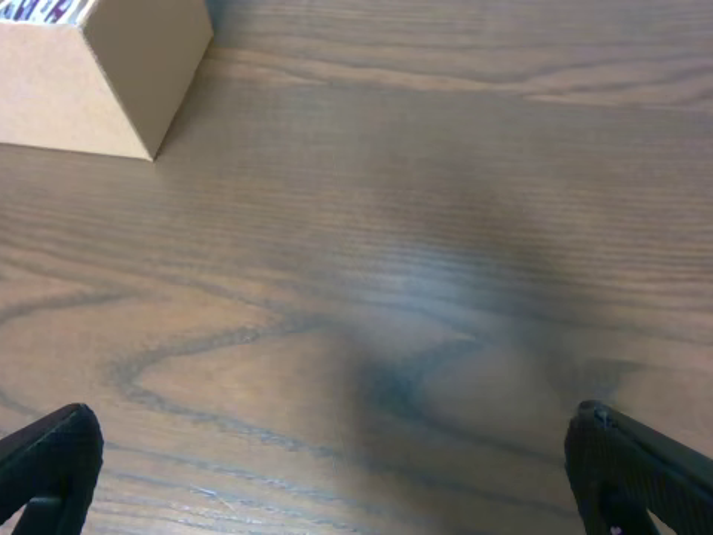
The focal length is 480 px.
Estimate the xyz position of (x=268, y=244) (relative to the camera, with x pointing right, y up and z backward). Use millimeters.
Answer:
(-52, 14, -281)

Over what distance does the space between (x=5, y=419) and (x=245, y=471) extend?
0.420ft

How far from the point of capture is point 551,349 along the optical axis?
9.87 inches

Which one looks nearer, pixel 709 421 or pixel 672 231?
pixel 709 421

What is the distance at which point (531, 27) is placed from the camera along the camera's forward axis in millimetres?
372

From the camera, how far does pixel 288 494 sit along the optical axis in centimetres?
21.8

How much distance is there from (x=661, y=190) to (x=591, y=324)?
10.5cm

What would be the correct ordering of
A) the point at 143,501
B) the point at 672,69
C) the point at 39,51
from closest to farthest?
1. the point at 143,501
2. the point at 39,51
3. the point at 672,69

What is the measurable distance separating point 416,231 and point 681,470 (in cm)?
21.9

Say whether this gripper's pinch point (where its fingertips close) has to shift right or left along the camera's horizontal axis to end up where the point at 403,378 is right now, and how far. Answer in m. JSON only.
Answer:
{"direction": "right", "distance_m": 0.029}

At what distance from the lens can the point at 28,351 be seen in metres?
0.249

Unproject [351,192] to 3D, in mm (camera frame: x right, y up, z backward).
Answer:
(-4, 47, -299)

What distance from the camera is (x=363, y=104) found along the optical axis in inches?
13.20

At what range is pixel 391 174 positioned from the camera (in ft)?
1.002

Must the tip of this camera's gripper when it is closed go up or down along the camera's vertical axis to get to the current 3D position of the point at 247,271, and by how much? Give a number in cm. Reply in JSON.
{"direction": "up", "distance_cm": 3.2}

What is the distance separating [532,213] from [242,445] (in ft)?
0.678

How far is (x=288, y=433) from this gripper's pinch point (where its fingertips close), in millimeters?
146

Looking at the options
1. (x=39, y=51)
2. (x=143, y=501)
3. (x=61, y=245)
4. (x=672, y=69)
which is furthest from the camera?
(x=672, y=69)

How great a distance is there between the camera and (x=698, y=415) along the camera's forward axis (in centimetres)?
23.6

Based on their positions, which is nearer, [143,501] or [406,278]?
[143,501]

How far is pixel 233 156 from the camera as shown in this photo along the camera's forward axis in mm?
313

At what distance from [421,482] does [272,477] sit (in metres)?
0.068

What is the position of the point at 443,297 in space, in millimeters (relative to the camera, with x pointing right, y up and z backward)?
(47, -16, -265)

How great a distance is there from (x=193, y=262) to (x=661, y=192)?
28.1 centimetres

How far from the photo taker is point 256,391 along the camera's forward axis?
0.240 meters

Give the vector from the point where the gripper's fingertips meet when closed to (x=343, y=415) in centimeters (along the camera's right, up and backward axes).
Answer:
(-0.1, -3.7, -14.0)

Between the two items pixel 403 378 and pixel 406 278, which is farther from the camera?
pixel 406 278
